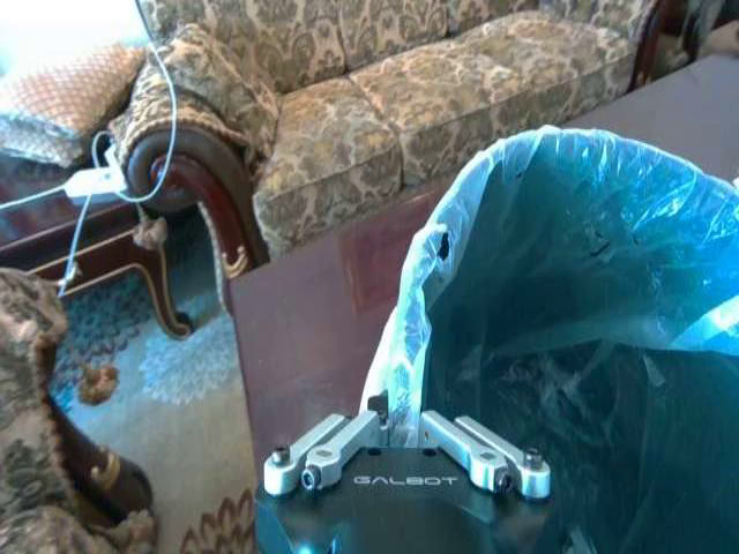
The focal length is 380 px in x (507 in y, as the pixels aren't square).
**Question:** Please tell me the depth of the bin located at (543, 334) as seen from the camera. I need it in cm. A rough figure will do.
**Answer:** It's roughly 28 cm from the lens.

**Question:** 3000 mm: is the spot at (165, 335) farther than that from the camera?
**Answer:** No

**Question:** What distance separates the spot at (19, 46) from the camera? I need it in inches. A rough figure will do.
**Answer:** Roughly 59 in.

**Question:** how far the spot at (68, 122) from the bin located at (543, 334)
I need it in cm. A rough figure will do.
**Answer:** They're about 149 cm apart.

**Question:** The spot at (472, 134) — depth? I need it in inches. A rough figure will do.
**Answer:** That's 54 in.

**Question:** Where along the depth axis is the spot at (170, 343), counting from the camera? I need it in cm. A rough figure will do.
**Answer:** 144 cm, roughly.

